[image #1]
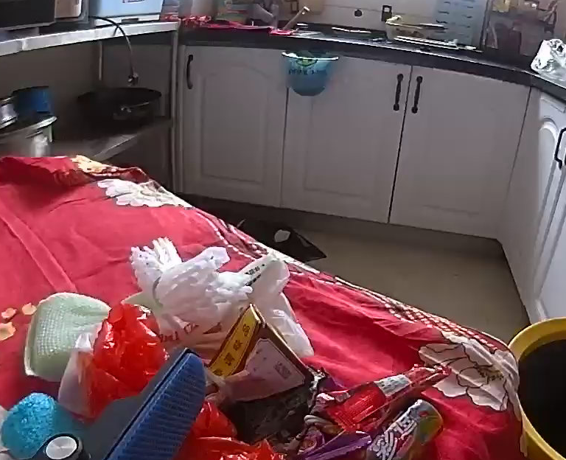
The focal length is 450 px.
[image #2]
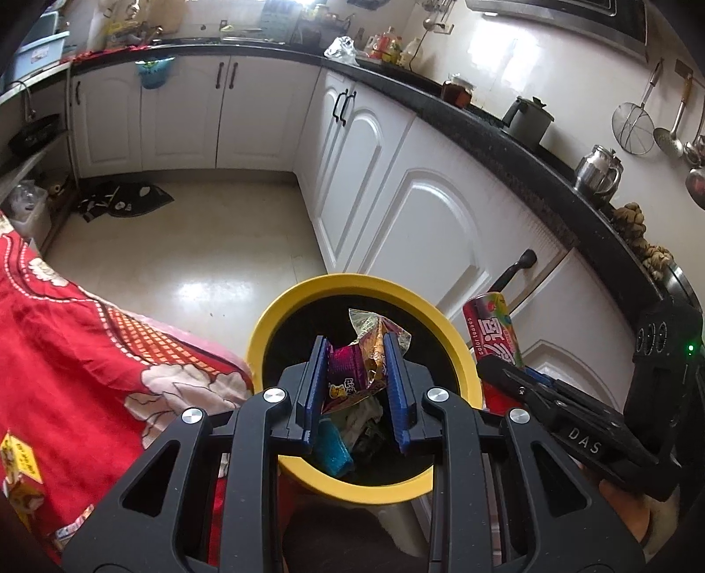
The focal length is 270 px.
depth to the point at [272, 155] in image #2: 1.224 m.
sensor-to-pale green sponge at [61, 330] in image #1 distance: 0.295 m.
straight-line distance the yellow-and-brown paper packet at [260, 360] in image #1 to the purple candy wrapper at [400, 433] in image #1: 0.092 m.
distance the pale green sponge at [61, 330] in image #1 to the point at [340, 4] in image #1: 1.950 m.
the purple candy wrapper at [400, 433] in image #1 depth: 0.241 m.
